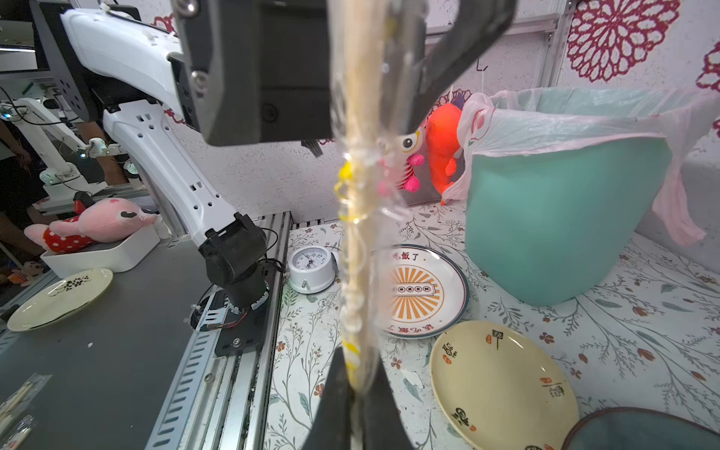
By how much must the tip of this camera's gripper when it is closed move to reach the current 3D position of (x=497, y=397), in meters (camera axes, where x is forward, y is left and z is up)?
(0.198, -0.164, -0.142)

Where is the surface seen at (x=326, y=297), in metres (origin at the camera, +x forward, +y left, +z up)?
(0.450, 0.054, -0.128)

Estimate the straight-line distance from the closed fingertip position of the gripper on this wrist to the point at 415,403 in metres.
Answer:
0.265

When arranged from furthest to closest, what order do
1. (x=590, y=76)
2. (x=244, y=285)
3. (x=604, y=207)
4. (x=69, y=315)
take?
(x=590, y=76), (x=69, y=315), (x=244, y=285), (x=604, y=207)

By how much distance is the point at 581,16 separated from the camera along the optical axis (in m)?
0.573

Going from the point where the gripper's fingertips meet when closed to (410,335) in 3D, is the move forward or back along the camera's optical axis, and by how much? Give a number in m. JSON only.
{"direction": "forward", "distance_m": 0.252}

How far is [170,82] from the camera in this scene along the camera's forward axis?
23.3 centimetres

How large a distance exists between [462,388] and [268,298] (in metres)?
0.326

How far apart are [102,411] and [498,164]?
60.9cm

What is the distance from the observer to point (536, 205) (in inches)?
12.43

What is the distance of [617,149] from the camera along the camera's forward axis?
9.73 inches

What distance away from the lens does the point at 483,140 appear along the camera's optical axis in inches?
13.39

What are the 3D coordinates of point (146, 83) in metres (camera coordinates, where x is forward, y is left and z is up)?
(0.248, 0.208, 0.126)

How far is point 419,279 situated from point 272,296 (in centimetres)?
27.1

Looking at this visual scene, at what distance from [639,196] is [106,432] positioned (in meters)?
0.688

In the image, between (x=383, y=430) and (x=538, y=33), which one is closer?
(x=383, y=430)

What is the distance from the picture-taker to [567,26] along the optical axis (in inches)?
23.61

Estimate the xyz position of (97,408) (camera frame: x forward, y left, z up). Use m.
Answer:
(0.333, 0.345, -0.233)

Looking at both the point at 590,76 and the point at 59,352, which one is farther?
the point at 590,76

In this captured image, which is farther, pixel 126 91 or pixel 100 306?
pixel 100 306

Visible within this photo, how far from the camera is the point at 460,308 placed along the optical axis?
1.241 ft

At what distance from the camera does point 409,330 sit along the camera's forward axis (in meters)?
0.365

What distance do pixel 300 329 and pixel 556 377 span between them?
1.116ft

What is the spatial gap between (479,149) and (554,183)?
0.098 m

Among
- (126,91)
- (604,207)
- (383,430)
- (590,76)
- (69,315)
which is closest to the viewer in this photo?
(383,430)

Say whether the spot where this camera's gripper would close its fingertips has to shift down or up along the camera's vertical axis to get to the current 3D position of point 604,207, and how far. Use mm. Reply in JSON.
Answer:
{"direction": "up", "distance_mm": 64}

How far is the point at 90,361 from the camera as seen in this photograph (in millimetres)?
392
